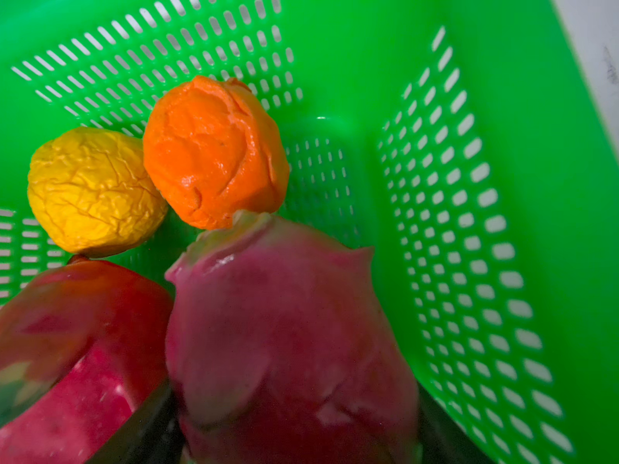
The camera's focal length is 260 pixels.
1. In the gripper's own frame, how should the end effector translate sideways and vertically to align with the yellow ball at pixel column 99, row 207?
9.5 cm to the left, then 3.7 cm up
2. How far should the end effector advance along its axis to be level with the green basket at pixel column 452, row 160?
2.5 cm
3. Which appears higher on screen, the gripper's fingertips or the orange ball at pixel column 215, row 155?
the orange ball at pixel column 215, row 155
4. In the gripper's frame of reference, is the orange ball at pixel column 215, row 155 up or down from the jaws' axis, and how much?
6.3 cm up
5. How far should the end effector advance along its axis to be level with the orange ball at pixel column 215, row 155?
5.0 cm
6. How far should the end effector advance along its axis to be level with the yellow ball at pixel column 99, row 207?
6.1 cm
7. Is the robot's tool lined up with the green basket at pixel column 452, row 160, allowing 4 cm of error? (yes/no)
no
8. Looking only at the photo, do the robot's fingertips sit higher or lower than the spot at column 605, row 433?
higher
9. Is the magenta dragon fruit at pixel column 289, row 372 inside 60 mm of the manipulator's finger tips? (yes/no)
yes
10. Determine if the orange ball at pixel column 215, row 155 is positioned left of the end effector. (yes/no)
yes
